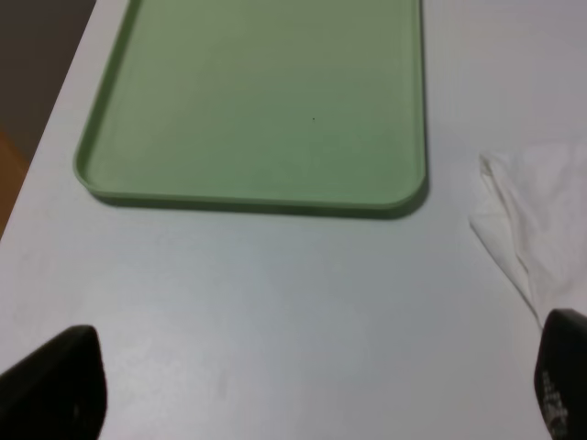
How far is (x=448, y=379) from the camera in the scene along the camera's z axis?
12.10 inches

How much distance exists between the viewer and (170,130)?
43.2cm

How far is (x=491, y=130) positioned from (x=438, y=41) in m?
0.106

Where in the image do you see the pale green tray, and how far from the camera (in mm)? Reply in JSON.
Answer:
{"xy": [258, 101], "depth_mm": 443}

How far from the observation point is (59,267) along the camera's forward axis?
36.9 cm

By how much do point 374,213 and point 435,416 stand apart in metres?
0.137

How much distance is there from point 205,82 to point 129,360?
236 millimetres

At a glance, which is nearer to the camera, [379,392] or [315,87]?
[379,392]

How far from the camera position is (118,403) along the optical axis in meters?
0.310

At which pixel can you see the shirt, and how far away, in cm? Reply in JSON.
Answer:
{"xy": [541, 228], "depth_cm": 35.8}

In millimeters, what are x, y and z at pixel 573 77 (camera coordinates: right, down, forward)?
(221, -109, 443)

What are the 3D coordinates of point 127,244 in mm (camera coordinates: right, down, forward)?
(-111, 19, 376)

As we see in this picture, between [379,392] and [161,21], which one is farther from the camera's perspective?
[161,21]

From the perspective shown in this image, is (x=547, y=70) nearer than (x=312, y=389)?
No

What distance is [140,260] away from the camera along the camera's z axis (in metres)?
0.368

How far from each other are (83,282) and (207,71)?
0.669 feet

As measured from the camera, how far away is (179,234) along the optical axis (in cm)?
37.8

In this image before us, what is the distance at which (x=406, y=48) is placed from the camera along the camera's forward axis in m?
0.467

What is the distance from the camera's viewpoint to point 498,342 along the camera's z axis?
0.319 meters
